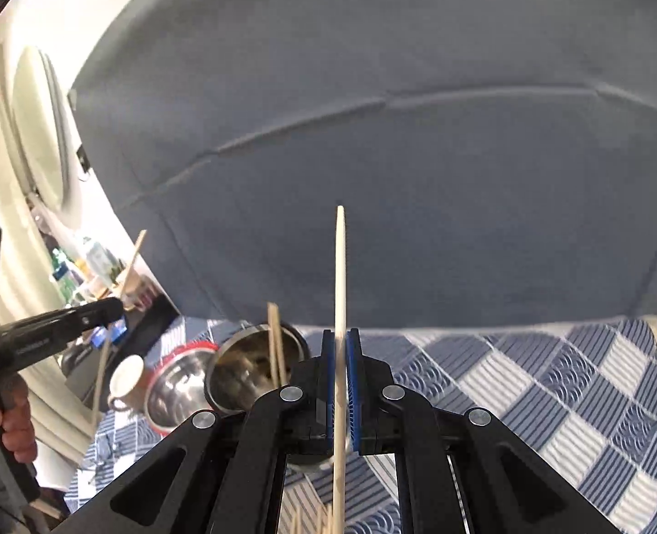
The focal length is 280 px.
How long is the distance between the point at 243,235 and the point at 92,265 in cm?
55.7

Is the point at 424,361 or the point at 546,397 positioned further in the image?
the point at 424,361

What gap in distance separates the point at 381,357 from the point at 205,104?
15.91 inches

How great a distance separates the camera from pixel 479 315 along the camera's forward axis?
33.8 centimetres

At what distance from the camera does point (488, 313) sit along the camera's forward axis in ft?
1.085

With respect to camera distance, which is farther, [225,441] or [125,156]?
[125,156]

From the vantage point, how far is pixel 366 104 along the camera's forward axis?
0.221 metres

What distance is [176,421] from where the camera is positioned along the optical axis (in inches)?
14.02

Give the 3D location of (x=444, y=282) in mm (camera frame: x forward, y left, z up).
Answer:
(322, -141, -18)

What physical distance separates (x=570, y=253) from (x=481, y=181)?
0.146 meters

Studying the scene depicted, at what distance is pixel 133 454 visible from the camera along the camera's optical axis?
32.5cm

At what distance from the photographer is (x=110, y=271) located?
59.4cm

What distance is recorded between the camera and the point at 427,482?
4.4 centimetres

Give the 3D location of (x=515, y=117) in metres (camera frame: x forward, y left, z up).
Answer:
(0.178, -0.161, 0.131)

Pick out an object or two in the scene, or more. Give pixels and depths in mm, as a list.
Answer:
- holder [248,368]: 272 mm

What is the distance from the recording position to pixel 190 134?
295 mm

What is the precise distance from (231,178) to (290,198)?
0.268ft

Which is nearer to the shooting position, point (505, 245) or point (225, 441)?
point (225, 441)
